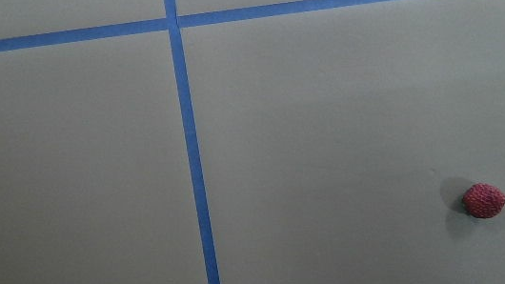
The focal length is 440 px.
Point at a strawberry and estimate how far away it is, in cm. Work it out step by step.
Location: (484, 201)
Edges: (473, 215), (493, 186)
Apparent span = √((493 - 473)² + (215 - 186)²) = 35 px
True span ≈ 3.0 cm
Distance = focal length × true span / apparent span = 440 × 3.0 / 35 = 37.7 cm
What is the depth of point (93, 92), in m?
0.37
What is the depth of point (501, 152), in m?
0.40
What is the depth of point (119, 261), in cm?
37.3
